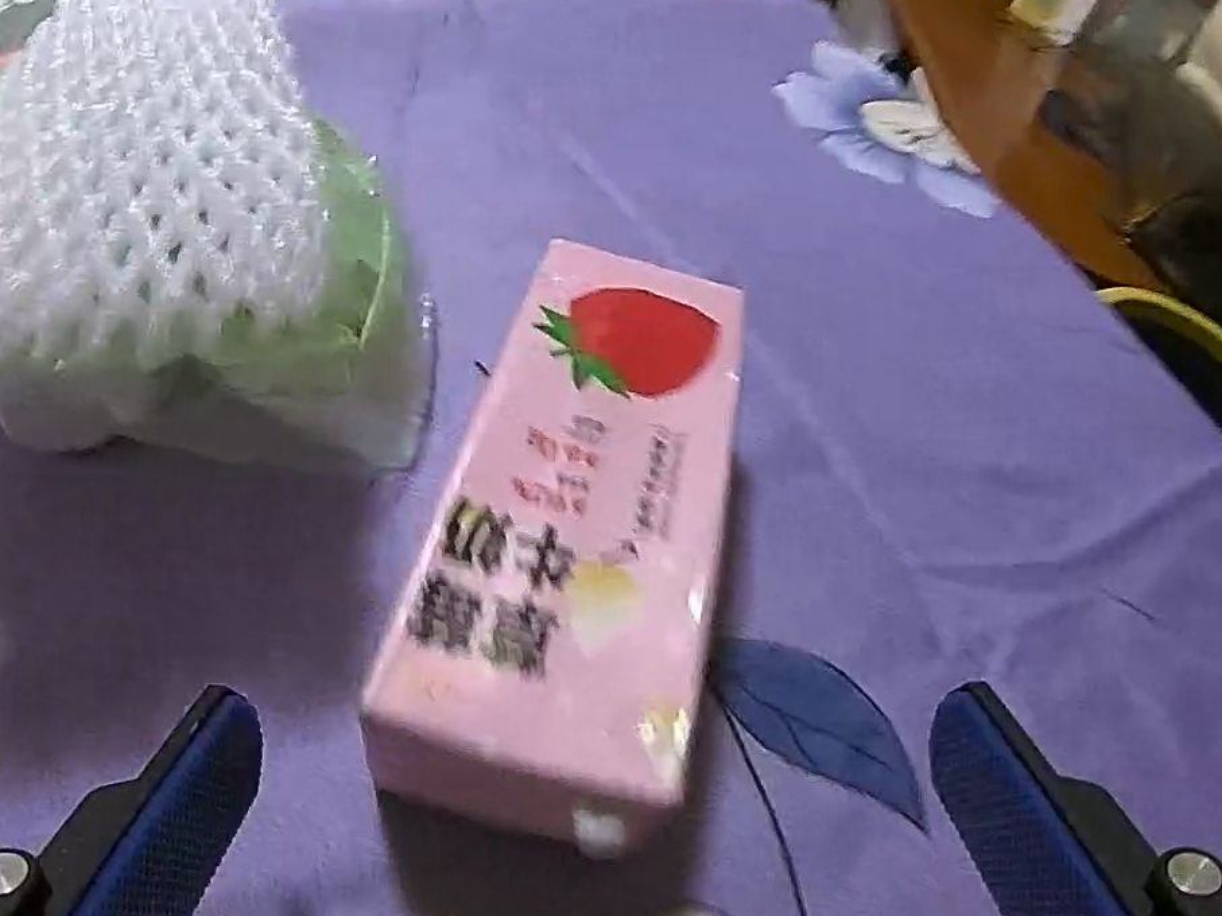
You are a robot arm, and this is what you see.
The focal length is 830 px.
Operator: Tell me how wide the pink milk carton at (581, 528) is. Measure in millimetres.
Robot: 49 mm
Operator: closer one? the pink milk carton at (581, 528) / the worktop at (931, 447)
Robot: the pink milk carton
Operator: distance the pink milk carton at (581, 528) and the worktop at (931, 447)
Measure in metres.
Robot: 0.136 m
